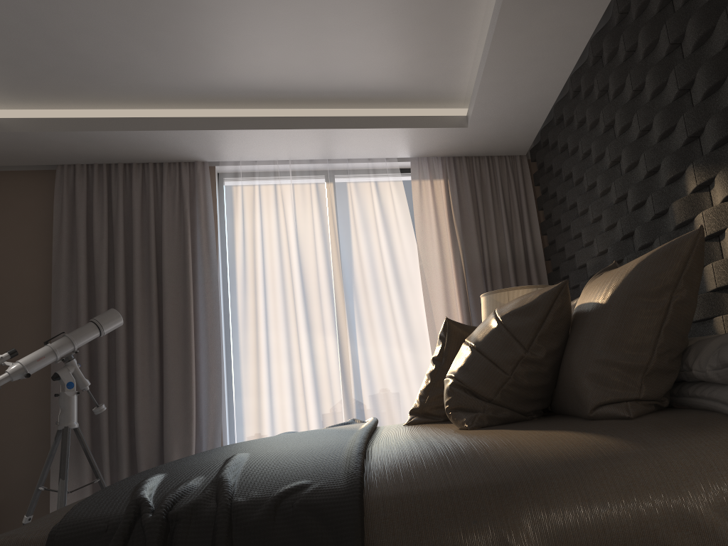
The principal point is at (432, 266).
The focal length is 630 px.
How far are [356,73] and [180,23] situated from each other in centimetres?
106

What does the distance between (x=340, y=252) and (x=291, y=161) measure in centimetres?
77

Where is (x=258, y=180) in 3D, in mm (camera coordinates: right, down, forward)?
(-1288, -640, 4621)

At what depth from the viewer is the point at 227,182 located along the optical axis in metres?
4.53

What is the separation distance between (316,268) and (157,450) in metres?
1.57

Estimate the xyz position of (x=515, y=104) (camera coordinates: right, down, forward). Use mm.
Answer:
(545, -1066, 4099)

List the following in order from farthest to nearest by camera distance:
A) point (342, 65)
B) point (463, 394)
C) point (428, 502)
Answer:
point (342, 65)
point (463, 394)
point (428, 502)

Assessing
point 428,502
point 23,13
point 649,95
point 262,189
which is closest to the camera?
point 428,502

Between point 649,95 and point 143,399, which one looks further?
point 143,399

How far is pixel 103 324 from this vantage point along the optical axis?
3.62 metres

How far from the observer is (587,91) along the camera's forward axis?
3.55 metres

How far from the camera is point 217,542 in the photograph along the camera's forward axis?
1.10 metres

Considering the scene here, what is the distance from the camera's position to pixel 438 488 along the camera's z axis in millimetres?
1208

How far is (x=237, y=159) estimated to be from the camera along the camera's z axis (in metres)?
4.52

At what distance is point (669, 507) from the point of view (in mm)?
1166

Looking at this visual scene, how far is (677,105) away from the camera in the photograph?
8.37ft

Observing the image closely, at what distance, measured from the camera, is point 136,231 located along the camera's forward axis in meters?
4.25

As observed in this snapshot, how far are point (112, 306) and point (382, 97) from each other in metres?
2.29

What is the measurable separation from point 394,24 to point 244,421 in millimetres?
2713

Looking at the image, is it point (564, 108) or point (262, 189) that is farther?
point (262, 189)

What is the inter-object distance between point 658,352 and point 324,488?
93 centimetres

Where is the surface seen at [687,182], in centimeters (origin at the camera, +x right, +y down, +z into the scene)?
(103, -34, 252)

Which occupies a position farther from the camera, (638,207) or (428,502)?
(638,207)
